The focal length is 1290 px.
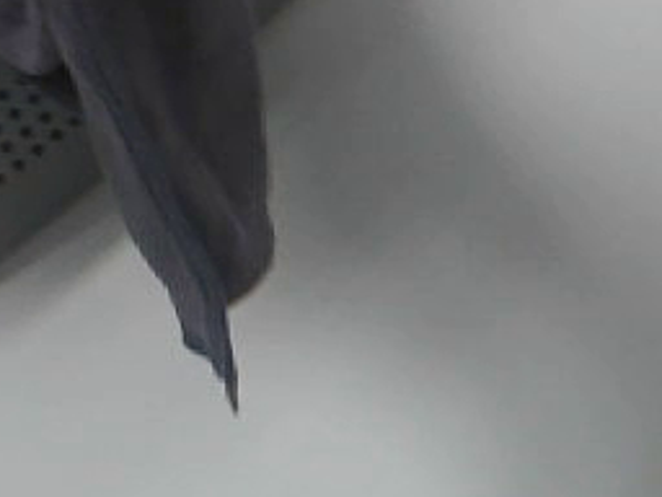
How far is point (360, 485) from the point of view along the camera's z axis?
427 millimetres

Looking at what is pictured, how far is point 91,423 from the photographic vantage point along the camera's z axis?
480 mm

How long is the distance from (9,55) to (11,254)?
98 mm

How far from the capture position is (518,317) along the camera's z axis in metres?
0.455

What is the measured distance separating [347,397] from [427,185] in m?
0.103

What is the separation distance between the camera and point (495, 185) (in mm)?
501

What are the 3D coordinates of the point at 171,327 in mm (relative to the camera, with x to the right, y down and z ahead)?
(-62, 31, 501)

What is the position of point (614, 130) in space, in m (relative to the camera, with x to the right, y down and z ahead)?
(0.109, -0.045, 0.502)

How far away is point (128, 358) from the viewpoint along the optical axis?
1.631 feet

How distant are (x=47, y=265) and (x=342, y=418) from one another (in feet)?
0.543

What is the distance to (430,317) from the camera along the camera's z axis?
0.467m

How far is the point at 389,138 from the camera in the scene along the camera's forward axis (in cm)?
53.8

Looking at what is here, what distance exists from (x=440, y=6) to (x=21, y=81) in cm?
19.1

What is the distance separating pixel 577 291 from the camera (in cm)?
45.5

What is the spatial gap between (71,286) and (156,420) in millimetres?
89

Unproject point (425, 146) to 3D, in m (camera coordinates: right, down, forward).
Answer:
(0.038, -0.041, 0.527)

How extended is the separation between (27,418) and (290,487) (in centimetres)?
11.8

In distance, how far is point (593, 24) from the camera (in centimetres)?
54.7
